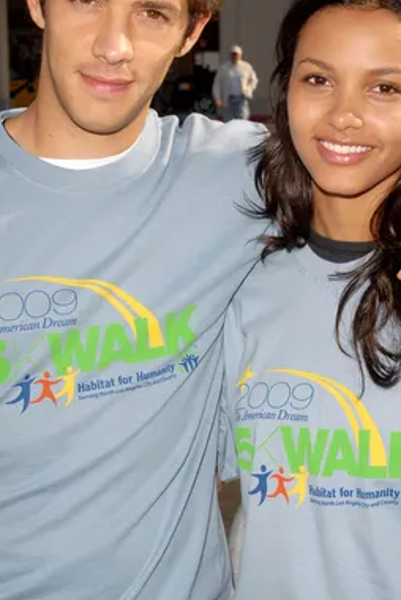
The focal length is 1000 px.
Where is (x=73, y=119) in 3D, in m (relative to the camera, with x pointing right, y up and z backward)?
(-0.29, 0.41, -2.30)

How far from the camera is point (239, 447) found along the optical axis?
7.04 feet

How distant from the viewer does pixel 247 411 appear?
6.94ft

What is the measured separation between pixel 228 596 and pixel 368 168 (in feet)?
3.32

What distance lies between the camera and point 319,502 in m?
2.02

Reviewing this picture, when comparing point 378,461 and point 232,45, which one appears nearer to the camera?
point 378,461

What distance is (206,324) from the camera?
225 cm

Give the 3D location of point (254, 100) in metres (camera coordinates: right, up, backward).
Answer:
(1.42, 5.22, -26.27)

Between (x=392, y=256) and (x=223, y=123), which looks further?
(x=223, y=123)

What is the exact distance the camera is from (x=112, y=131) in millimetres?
2320

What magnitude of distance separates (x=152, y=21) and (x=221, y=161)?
1.24ft

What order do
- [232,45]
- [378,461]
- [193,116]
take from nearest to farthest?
[378,461] < [193,116] < [232,45]

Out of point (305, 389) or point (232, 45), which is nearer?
point (305, 389)

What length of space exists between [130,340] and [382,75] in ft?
2.54

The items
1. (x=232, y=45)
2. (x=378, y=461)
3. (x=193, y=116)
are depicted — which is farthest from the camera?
(x=232, y=45)

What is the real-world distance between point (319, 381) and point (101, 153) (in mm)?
745

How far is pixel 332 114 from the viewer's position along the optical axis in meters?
2.13

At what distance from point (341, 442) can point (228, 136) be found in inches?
37.8

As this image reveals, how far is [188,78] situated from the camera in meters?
25.5

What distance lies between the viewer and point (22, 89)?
28.9 meters

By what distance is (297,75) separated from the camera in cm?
222

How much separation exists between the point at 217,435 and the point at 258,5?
25.3 m

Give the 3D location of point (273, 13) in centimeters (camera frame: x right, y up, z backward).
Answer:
(193, 752, -2639)
